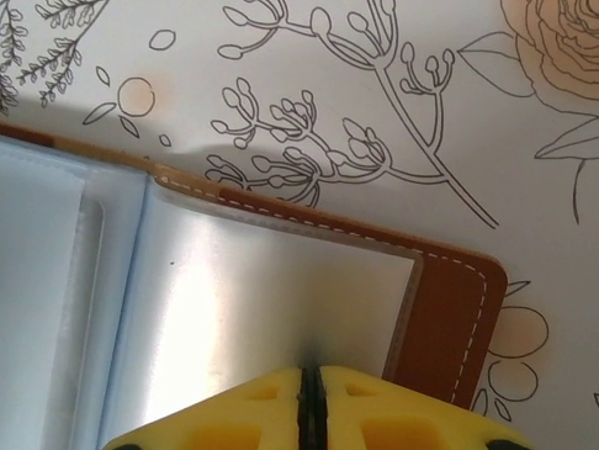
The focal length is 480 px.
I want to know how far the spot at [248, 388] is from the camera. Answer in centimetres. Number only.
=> 8.1
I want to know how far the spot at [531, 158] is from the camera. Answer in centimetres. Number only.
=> 9.1
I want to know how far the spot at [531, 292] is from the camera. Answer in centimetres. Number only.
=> 9.4
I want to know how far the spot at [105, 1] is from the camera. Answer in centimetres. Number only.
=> 10.5
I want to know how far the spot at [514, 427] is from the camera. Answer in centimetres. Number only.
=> 9.8
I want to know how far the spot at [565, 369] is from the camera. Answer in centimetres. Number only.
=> 9.5
